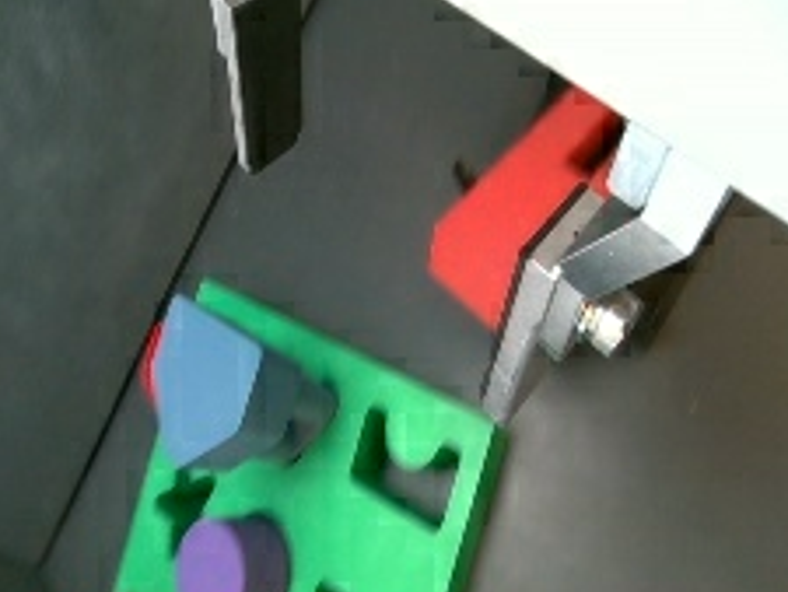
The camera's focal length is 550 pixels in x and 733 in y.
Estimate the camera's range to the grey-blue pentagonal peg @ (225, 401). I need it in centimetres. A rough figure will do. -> 26
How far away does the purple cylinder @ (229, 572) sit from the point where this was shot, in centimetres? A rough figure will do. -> 31
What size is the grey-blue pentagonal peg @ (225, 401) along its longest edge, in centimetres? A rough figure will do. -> 10
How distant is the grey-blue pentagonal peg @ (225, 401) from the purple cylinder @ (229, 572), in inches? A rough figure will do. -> 4
